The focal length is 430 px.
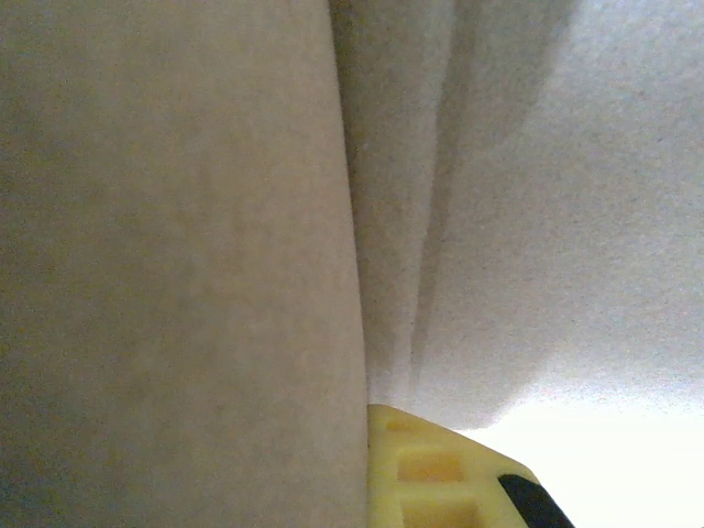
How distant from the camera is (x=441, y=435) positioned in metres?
0.075

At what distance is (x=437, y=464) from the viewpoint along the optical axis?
0.235 feet

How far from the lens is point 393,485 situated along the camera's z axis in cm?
6.1

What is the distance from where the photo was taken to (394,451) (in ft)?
0.231
